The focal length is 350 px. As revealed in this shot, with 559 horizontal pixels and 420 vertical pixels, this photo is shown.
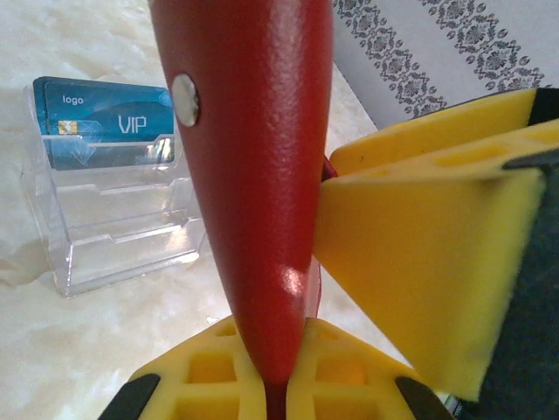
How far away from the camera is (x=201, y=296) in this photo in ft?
0.900

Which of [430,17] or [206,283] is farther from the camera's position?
[430,17]

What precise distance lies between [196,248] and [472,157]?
26.0 centimetres

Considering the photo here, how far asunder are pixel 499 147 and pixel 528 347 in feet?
0.097

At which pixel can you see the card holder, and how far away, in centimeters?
(127, 203), 27.4 centimeters

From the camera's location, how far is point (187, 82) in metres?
0.049

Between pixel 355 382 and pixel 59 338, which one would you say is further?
pixel 59 338

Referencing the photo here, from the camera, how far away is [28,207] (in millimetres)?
231

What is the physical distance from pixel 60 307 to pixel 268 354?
204mm

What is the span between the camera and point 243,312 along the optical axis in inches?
2.40

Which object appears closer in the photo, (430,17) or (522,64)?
(522,64)

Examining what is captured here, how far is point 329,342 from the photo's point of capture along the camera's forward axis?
0.078 m

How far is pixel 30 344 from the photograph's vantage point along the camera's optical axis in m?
0.196

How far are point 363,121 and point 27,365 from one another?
59.7 centimetres

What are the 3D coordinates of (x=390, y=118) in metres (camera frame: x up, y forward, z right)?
(0.195, 0.709, 0.243)

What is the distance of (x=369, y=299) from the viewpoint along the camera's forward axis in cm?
6.0

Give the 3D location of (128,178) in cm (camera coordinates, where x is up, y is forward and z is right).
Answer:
(2.6, 25.8, -10.9)

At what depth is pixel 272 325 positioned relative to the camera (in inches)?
2.38

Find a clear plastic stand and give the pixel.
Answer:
[123, 237]
